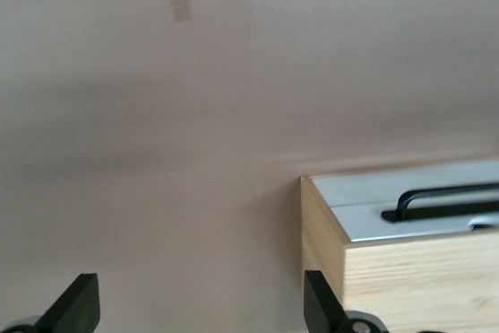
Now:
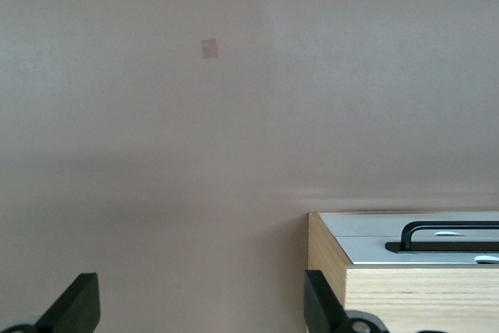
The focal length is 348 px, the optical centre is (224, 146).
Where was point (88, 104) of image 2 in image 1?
[52, 85]
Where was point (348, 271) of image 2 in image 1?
[347, 251]
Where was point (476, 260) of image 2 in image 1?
[470, 224]
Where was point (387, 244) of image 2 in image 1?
[383, 213]
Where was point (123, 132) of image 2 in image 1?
[96, 112]
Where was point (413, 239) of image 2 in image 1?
[409, 206]
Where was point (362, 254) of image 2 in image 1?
[359, 228]
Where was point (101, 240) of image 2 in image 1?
[91, 223]
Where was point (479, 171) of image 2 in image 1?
[472, 120]
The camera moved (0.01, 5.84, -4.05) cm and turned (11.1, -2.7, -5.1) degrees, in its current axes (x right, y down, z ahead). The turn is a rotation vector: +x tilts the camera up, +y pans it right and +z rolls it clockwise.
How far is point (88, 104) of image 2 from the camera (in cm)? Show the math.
Match in image 1: (52, 85)
Lens distortion: small
With the camera's turn undone = (52, 85) rotated by (-11.1, 2.7, 5.1) degrees = (78, 140)
Parallax in y = 140 - 104 = 36 px
Pixels from centre = 140 - 146 = -6 px
Depth = (focal length * move down - pixels from centre * move ahead) / parallax = (348 * 5.84 - (-6) * (-4.05)) / 36 = (2032.32 - 24.3) / 36 = 2008.02 / 36 = 55.8 cm
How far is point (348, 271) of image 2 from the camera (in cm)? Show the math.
Match in image 1: (347, 251)
Lens distortion: small
With the camera's turn undone = (347, 251) rotated by (-11.1, 2.7, 5.1) degrees = (363, 346)
Parallax in y = 346 - 271 = 75 px
Pixels from centre = 346 - 146 = 200 px
Depth = (focal length * move down - pixels from centre * move ahead) / parallax = (348 * 5.84 - 200 * (-4.05)) / 75 = (2032.32 - (-810)) / 75 = 2842.32 / 75 = 37.9 cm
